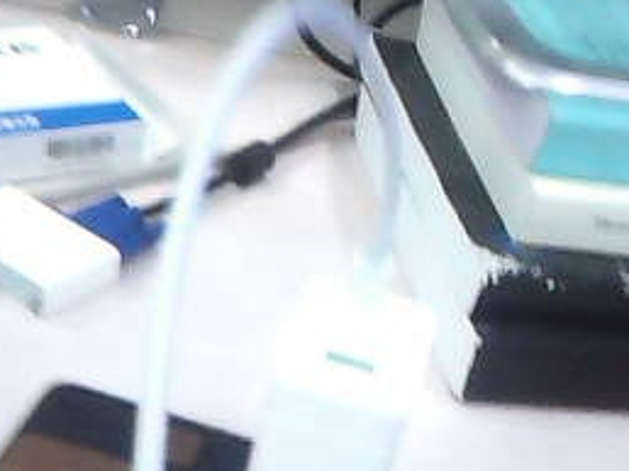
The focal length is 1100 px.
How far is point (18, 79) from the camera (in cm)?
49.1
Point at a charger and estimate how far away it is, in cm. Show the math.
Location: (354, 347)
Edge pixels: (263, 419), (390, 461)
Apparent size = sqrt((390 - 263)**2 + (461 - 419)**2) = 134 px
Real size ~ 3.0 cm
Depth = focal length * real size / apparent size = 1100 * 3.0 / 134 = 24.6 cm
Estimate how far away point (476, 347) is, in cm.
39.7
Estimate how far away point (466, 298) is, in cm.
40.9
